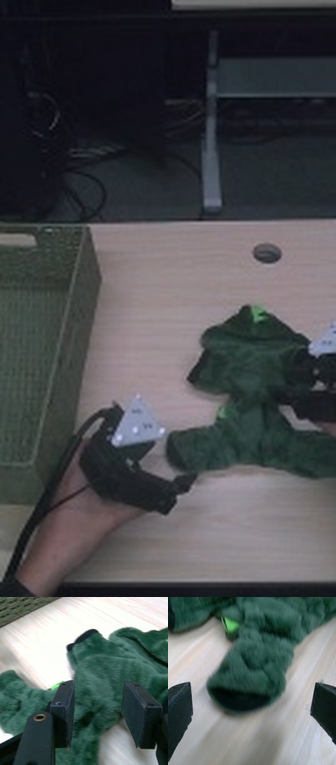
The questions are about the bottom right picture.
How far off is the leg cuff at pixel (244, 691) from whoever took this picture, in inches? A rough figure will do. I'd estimate 5in.
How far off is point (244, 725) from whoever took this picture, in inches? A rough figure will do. I'd estimate 5in.
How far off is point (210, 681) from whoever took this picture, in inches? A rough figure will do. I'd estimate 5in.
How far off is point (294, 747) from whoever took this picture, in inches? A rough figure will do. I'd estimate 5in.
